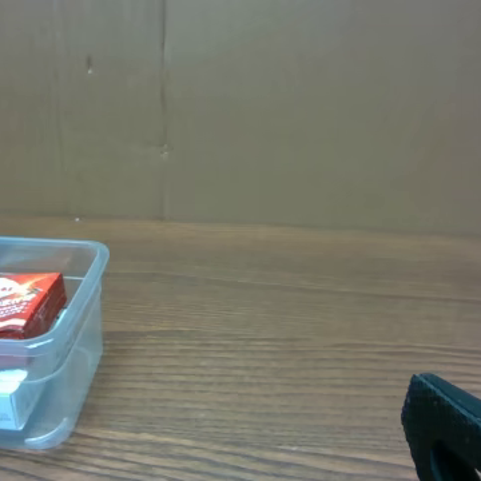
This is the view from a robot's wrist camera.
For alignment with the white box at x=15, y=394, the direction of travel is left.
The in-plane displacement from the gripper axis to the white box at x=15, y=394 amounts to 11.1 centimetres left and 13.0 centimetres down.
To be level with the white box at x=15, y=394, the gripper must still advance 13.3 centimetres.
